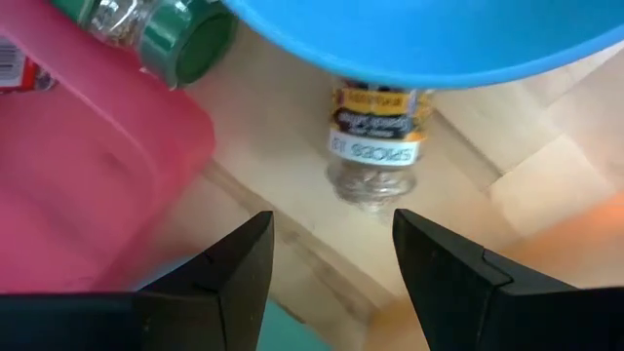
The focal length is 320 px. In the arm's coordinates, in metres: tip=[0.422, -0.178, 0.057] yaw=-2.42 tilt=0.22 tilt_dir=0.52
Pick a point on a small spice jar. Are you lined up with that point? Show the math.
Small spice jar: at (375, 157)
Where the gripper would land: (348, 200)
Offset right in the image ~ 0.009 m
Offset up in the image ~ 0.021 m
Image right, in the arm's axes = (cos(yaw), sin(yaw)) = (cos(-2.42), sin(-2.42)) = (-0.751, -0.661)
Image up, in the arm's axes = (-sin(yaw), cos(yaw)) = (0.661, -0.751)
Move = offset right * image right + offset up * image up = 0.009 * (-0.751, -0.661) + 0.021 * (0.661, -0.751) = (0.007, -0.022) m
Target = tip + move = (0.422, -0.178) + (0.007, -0.022) = (0.429, -0.200) m
Length of the move = sqrt(0.007**2 + (-0.022)**2) = 0.023 m
Lined up (within 0.02 m)? 0.023 >= 0.02, so no
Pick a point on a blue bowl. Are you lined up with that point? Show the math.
Blue bowl: at (429, 40)
Where the gripper would land: (348, 200)
Offset right in the image ~ 0.022 m
Offset up in the image ~ 0.059 m
Image right, in the arm's axes = (cos(yaw), sin(yaw)) = (cos(-2.42), sin(-2.42)) = (-0.751, -0.661)
Image up, in the arm's axes = (-sin(yaw), cos(yaw)) = (0.661, -0.751)
Move = offset right * image right + offset up * image up = 0.022 * (-0.751, -0.661) + 0.059 * (0.661, -0.751) = (0.022, -0.059) m
Target = tip + move = (0.422, -0.178) + (0.022, -0.059) = (0.444, -0.237) m
Length of the move = sqrt(0.022**2 + (-0.059)**2) = 0.063 m
Lined up (within 0.02 m)? 0.063 >= 0.02, so no
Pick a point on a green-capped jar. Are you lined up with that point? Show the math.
Green-capped jar: at (157, 30)
Where the gripper would land: (348, 200)
Offset right in the image ~ -0.071 m
Offset up in the image ~ 0.065 m
Image right, in the arm's axes = (cos(yaw), sin(yaw)) = (cos(-2.42), sin(-2.42)) = (-0.751, -0.661)
Image up, in the arm's axes = (-sin(yaw), cos(yaw)) = (0.661, -0.751)
Move = offset right * image right + offset up * image up = -0.071 * (-0.751, -0.661) + 0.065 * (0.661, -0.751) = (0.096, -0.002) m
Target = tip + move = (0.422, -0.178) + (0.096, -0.002) = (0.518, -0.180) m
Length of the move = sqrt(0.096**2 + (-0.002)**2) = 0.096 m
Lined up (within 0.02 m)? 0.096 >= 0.02, so no
